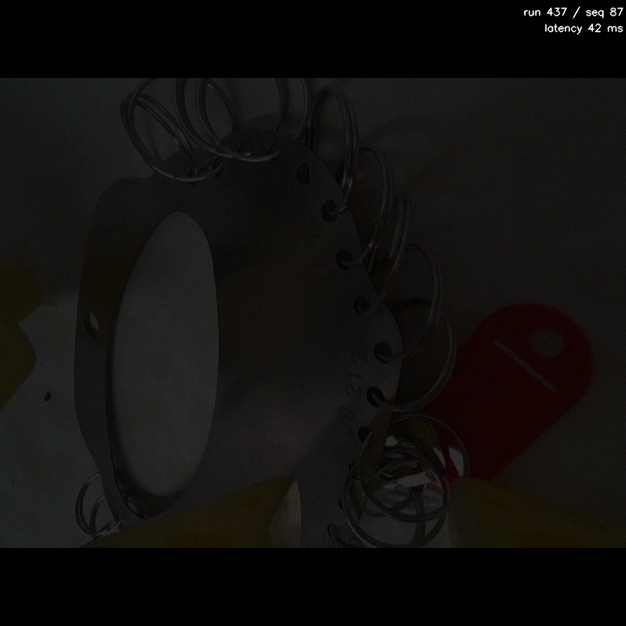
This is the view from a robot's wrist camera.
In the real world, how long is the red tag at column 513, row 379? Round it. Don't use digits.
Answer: Three centimetres.
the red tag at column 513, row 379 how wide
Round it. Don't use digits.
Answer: Two centimetres.
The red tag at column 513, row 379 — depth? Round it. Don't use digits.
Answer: Nine centimetres.
